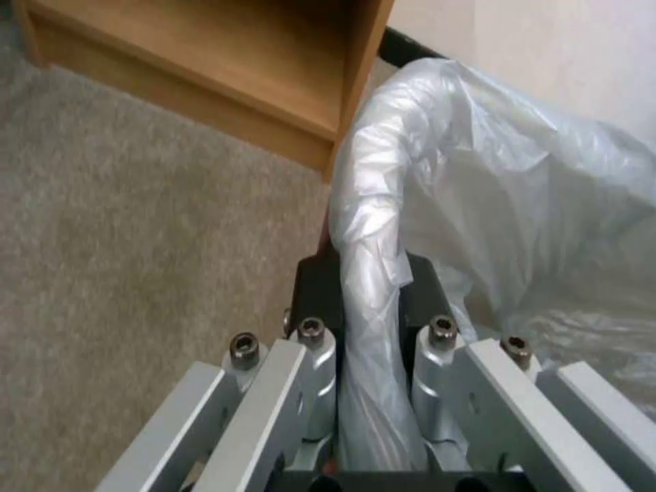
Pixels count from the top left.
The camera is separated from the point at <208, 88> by 40.9 centimetres.
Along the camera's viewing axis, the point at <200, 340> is 34.0 centimetres out.
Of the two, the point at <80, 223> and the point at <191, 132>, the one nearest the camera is the point at <80, 223>.
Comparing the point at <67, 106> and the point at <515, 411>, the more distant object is the point at <67, 106>.
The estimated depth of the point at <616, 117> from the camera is 73.5 centimetres.
